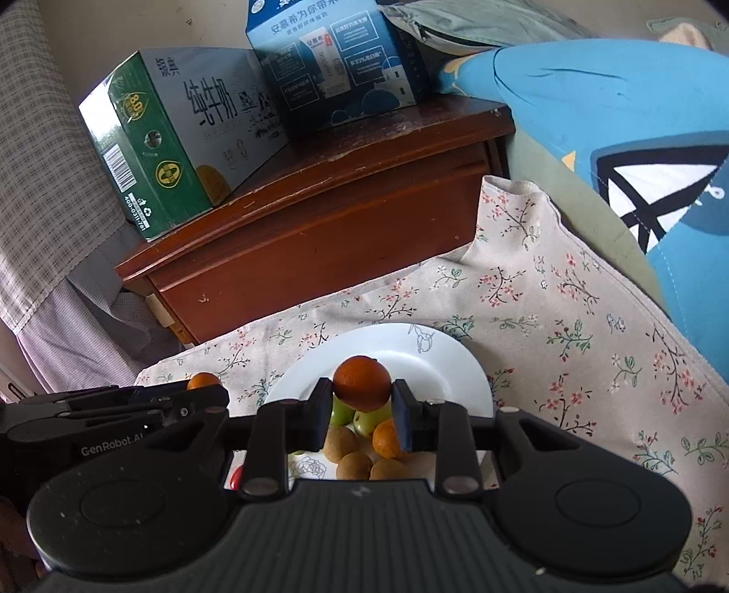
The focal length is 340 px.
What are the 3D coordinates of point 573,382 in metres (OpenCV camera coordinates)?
(0.168, 0.059, 0.224)

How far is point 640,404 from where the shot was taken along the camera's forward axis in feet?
0.543

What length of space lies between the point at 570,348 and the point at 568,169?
0.144 metres

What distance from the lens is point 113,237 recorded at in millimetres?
561

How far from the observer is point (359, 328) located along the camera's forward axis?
0.341m

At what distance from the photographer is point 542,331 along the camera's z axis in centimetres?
26.3

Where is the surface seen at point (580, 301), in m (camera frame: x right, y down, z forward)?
(0.180, -0.004, 0.235)

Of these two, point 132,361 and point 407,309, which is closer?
point 407,309

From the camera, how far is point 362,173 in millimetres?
307

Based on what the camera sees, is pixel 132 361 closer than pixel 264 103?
No

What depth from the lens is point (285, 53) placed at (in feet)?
1.413

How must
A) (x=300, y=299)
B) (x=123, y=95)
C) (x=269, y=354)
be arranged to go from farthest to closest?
(x=300, y=299), (x=269, y=354), (x=123, y=95)

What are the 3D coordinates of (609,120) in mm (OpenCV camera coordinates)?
(144, -108, 134)

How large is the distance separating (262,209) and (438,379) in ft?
0.764

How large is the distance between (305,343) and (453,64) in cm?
43.3

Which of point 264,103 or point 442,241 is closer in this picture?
point 442,241

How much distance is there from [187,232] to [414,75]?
388 mm

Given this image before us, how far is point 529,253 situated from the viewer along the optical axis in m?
0.312

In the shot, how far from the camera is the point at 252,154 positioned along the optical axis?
0.421m

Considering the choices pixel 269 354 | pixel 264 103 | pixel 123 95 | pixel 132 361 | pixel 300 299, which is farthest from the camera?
pixel 132 361

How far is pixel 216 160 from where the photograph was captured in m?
0.332

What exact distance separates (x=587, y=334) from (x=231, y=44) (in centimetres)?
77.7

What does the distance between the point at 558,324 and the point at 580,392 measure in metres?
0.068
